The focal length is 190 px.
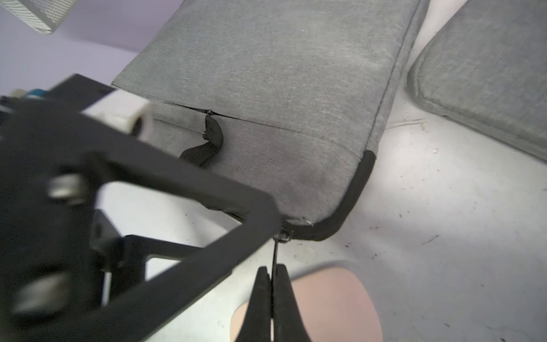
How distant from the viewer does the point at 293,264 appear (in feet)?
0.55

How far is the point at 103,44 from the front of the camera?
1.149 ft

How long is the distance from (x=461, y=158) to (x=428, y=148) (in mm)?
22

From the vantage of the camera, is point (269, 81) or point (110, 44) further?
point (110, 44)

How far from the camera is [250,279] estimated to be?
177mm

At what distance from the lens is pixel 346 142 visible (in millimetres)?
153

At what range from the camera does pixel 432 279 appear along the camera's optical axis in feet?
0.44

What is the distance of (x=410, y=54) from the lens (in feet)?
0.62

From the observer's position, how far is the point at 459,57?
0.15m

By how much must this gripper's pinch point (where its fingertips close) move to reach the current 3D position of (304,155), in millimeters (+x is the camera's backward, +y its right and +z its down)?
(-58, 26, -61)

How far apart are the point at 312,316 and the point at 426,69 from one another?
203 millimetres

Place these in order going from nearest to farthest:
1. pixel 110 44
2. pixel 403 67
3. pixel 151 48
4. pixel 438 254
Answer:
pixel 438 254 < pixel 403 67 < pixel 151 48 < pixel 110 44

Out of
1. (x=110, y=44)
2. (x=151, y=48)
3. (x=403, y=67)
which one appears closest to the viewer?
(x=403, y=67)

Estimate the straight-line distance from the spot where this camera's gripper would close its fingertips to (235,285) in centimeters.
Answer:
10.5

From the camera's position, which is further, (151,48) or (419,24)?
(151,48)

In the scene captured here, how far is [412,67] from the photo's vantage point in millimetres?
171

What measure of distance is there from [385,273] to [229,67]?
0.785ft

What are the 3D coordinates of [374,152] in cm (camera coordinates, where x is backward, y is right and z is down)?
(-15.9, 8.6, -1.3)

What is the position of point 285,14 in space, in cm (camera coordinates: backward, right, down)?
(-22.5, 1.8, -16.9)

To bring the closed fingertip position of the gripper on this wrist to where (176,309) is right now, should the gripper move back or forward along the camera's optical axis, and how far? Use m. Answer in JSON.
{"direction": "back", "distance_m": 0.038}

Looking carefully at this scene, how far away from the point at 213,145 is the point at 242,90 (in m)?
0.06

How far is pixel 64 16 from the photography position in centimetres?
23.2

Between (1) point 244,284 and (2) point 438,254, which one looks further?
(1) point 244,284

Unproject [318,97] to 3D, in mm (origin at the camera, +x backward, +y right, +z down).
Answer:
(-164, 42, -57)

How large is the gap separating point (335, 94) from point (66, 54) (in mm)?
443

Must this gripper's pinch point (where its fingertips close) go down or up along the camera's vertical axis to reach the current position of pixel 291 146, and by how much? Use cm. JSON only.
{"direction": "up", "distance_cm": 6.8}

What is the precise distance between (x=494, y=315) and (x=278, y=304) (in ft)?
0.49
